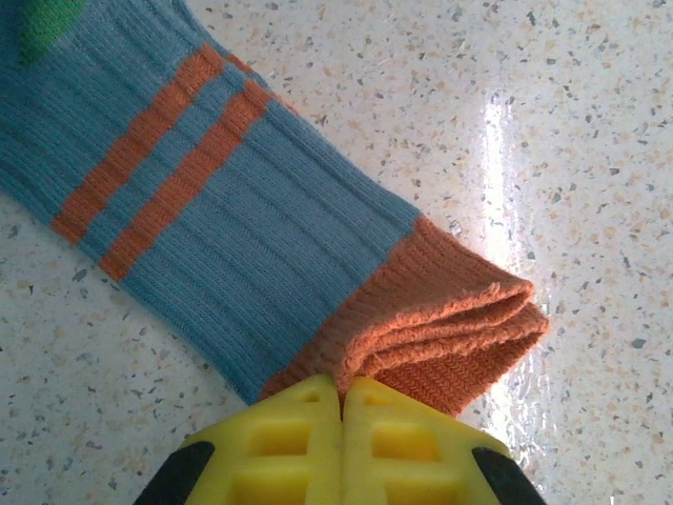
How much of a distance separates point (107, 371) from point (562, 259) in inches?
6.24

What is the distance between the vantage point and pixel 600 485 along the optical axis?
137 mm

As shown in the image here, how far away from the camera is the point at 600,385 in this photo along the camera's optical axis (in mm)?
141

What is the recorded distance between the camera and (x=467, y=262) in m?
0.119

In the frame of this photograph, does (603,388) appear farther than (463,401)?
Yes

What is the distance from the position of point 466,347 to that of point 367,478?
5.5 centimetres

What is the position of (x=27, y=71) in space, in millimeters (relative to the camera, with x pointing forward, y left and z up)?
(128, 97, 57)

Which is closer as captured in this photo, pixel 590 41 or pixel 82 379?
pixel 82 379

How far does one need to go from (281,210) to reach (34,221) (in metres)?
0.083

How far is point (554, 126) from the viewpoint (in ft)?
0.487

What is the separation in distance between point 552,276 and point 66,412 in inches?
6.63

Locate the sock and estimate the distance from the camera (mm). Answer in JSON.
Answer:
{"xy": [210, 209], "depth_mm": 129}

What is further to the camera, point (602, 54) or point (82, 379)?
point (602, 54)

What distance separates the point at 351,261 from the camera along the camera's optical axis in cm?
13.0

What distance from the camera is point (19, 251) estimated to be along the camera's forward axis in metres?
0.133

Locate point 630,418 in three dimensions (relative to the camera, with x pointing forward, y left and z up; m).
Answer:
(0.140, -0.102, -0.057)

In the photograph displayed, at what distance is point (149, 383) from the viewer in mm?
132

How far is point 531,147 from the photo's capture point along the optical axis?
0.147m
